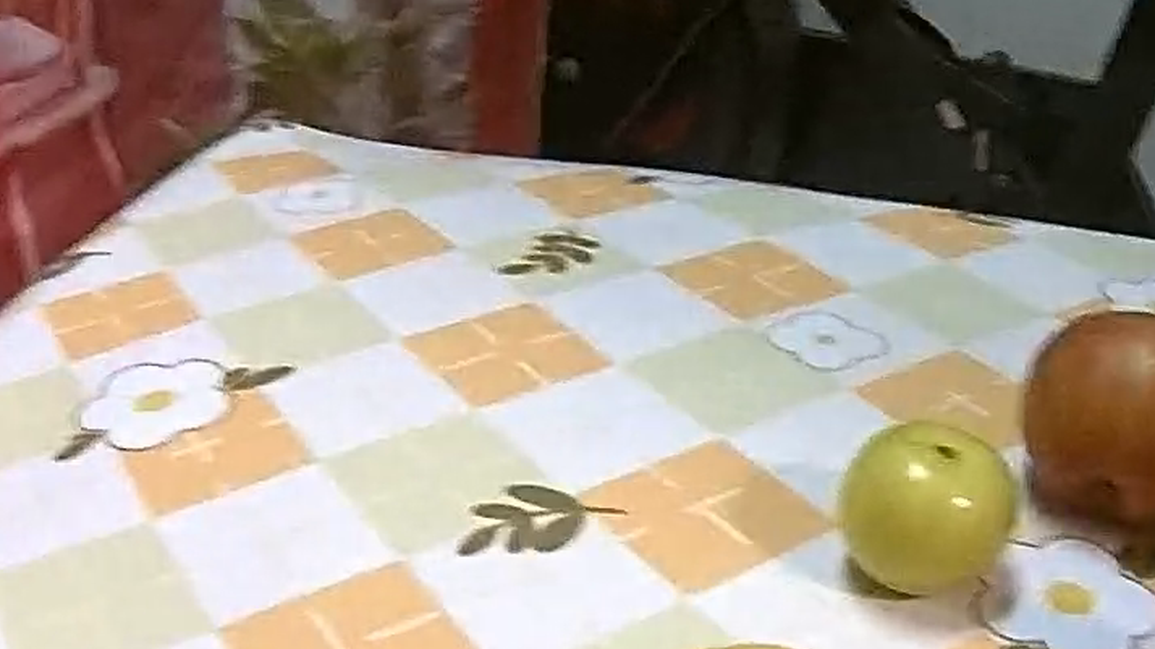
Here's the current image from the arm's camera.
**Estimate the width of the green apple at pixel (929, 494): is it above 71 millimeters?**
No

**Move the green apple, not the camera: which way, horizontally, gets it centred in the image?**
left

